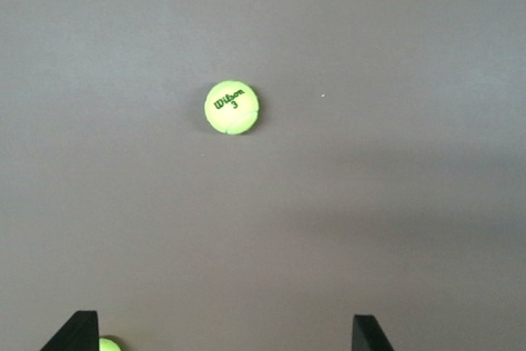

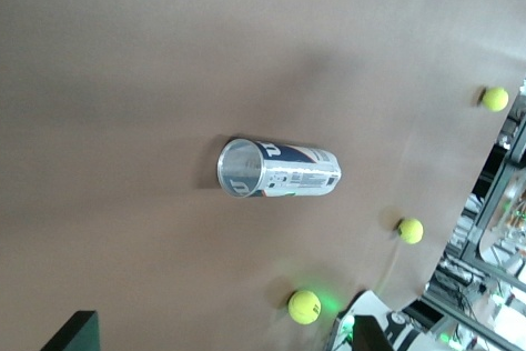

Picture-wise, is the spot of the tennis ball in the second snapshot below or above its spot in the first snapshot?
below

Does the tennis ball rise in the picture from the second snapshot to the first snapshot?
yes

